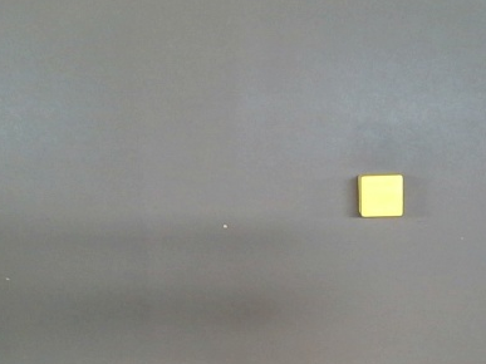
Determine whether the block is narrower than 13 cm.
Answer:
yes
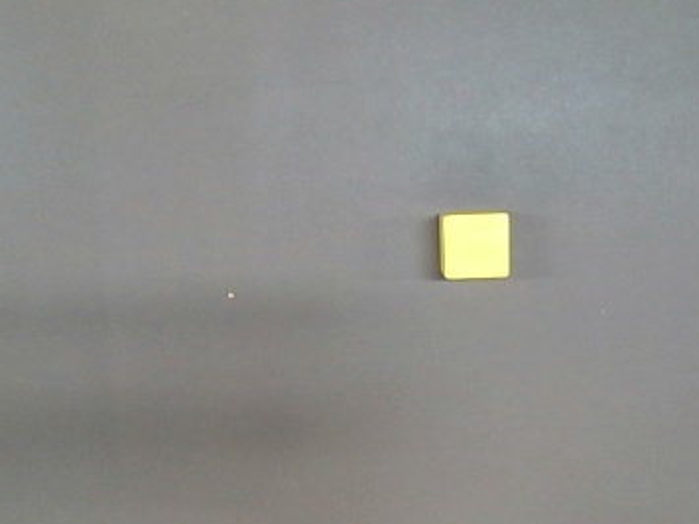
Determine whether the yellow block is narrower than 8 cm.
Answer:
yes
